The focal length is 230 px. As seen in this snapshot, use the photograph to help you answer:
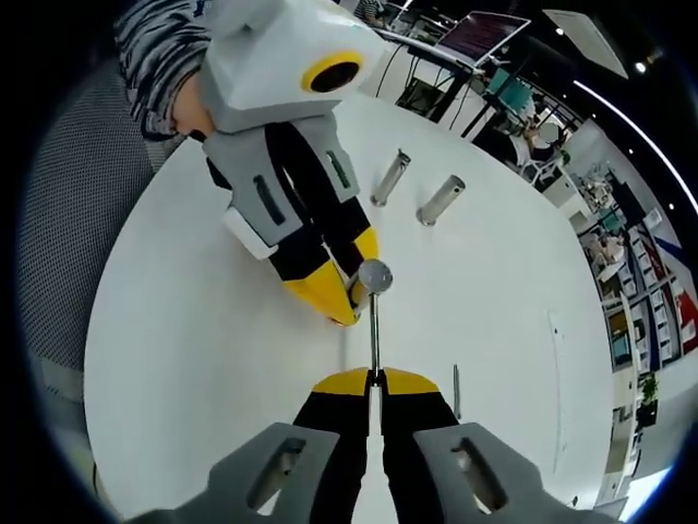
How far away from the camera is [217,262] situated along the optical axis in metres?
0.152

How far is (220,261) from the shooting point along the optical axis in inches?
6.05

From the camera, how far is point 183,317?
0.409 feet

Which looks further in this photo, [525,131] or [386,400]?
[525,131]

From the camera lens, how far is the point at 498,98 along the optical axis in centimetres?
109.8

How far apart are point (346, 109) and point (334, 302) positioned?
0.362 metres

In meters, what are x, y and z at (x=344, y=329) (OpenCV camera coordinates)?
(-0.014, 0.046, 0.167)

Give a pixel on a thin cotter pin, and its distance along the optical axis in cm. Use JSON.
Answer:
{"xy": [375, 333], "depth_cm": 12.0}

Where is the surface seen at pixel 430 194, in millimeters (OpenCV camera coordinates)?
(90, -96, 288)

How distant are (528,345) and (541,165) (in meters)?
2.556

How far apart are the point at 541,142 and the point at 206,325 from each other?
110.47 inches

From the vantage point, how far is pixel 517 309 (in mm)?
255

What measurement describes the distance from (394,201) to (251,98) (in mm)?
207

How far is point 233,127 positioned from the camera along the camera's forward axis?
75 millimetres

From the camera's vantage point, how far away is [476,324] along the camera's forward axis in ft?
0.705

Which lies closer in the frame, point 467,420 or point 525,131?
point 467,420

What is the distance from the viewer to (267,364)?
5.34 inches

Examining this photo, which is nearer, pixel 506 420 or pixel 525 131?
pixel 506 420
